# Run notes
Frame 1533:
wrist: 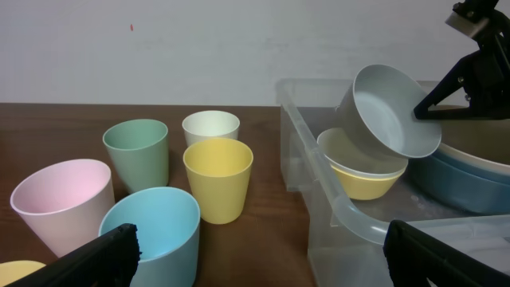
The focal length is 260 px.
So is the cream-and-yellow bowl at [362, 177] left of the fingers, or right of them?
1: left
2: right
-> 2: right
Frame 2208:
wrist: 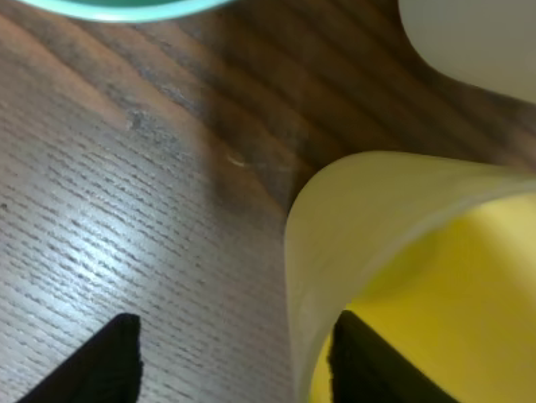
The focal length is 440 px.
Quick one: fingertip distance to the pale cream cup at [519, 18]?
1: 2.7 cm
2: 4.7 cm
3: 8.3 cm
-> 3: 8.3 cm
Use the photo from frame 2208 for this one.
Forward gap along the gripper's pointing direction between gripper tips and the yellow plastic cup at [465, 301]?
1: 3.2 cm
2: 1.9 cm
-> 1: 3.2 cm
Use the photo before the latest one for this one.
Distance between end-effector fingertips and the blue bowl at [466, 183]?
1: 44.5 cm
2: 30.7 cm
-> 2: 30.7 cm
